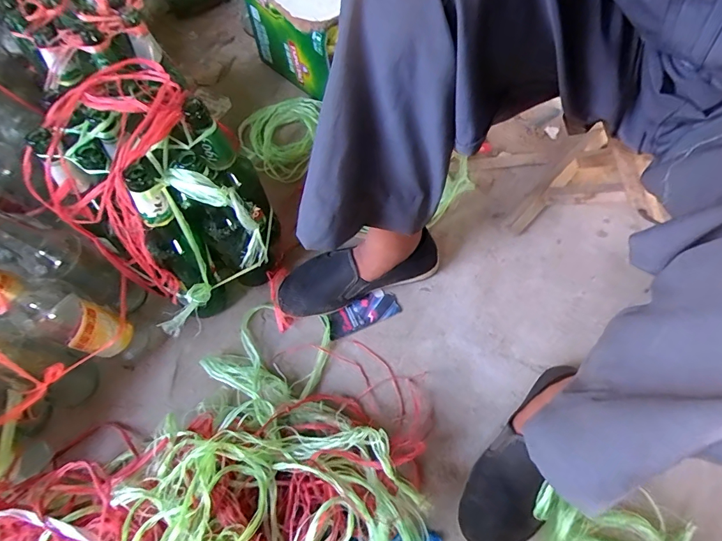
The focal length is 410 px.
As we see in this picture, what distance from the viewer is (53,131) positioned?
44.9 cm

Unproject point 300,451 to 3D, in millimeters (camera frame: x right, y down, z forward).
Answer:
(-72, 215, 483)

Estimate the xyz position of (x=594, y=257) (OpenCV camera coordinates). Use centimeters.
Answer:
(37.3, -2.1, 64.8)

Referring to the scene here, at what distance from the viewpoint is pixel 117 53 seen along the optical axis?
570 millimetres

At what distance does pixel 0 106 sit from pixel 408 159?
62.1 cm

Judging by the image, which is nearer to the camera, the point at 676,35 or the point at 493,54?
the point at 676,35

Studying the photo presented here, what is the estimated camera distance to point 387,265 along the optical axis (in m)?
0.56

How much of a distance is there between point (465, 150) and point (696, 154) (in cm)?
15.6

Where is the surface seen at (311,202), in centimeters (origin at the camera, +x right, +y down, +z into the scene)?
(-4.8, -6.5, 39.0)

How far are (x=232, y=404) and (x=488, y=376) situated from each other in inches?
13.99

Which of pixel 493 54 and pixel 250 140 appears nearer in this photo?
pixel 493 54

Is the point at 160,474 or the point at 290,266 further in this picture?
the point at 290,266

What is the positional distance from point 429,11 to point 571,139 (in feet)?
1.98

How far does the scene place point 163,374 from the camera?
578 mm

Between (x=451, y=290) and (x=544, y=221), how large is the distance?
210 mm

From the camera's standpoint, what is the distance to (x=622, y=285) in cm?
62.1

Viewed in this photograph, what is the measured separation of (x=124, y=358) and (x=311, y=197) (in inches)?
15.34

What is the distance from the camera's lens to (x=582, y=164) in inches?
27.23

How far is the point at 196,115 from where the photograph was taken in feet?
1.46

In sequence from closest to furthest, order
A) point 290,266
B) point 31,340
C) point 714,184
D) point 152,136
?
point 714,184 < point 152,136 < point 31,340 < point 290,266

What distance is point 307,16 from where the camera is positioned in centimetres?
59.5

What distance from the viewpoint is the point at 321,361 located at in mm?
573

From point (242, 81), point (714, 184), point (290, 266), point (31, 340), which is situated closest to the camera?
point (714, 184)
